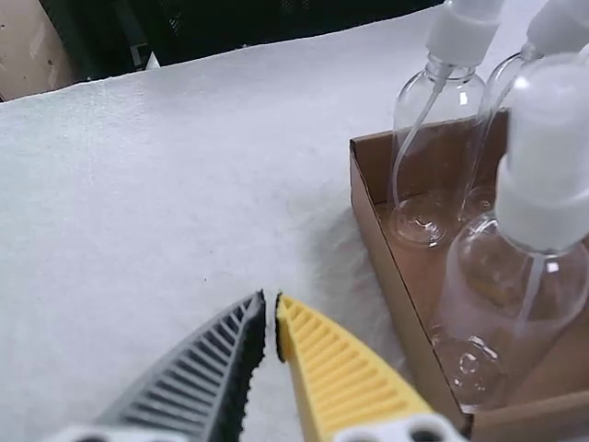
farther from lens, point column 548, row 102 or the box at column 387, row 250	the box at column 387, row 250
camera-to-point column 293, row 23 distance	52.1 cm
range the box at column 387, row 250 to point column 271, row 195	11.6 cm
camera depth of point column 271, row 195	28.0 cm
camera depth of point column 234, row 16	50.9 cm
point column 40, row 381 camera distance	20.8 cm
point column 406, row 295 camera distance	17.0 cm
point column 320, row 28 depth	52.5 cm
